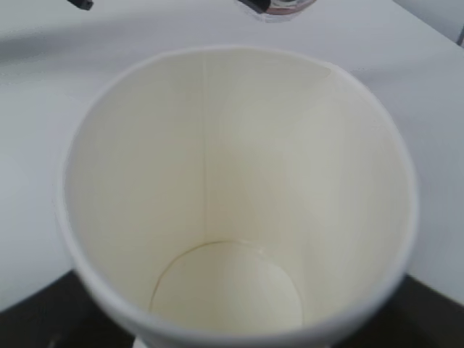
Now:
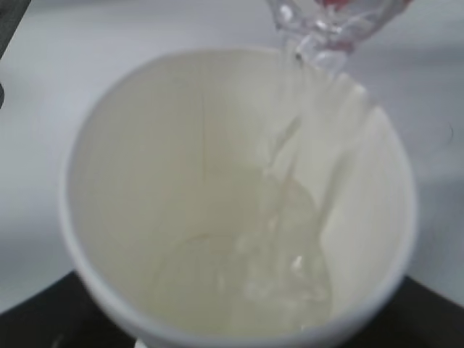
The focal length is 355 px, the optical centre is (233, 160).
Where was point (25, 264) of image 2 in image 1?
out of view
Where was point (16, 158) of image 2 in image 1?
out of view
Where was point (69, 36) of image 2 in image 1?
out of view
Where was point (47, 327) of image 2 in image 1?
on the gripper
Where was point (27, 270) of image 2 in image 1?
out of view
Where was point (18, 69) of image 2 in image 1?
out of view
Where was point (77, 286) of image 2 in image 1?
on the gripper
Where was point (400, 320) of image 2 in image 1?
on the gripper
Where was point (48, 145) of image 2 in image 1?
out of view
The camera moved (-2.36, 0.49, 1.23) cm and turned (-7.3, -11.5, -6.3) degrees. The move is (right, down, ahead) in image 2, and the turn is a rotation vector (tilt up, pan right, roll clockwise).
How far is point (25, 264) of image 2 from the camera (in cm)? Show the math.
Match in image 1: out of view, so can't triangulate
Depth ≈ 22.2 cm
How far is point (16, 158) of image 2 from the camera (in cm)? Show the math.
Match in image 1: out of view, so can't triangulate
Depth ≈ 28.0 cm
